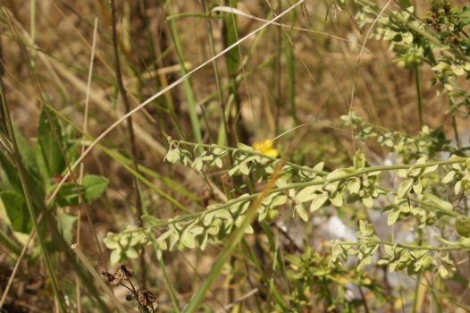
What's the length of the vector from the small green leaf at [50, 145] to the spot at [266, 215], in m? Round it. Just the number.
0.18
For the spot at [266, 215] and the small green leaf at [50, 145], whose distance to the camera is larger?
small green leaf at [50, 145]
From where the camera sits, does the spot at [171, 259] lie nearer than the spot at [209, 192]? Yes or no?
No
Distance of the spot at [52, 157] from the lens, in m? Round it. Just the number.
0.57
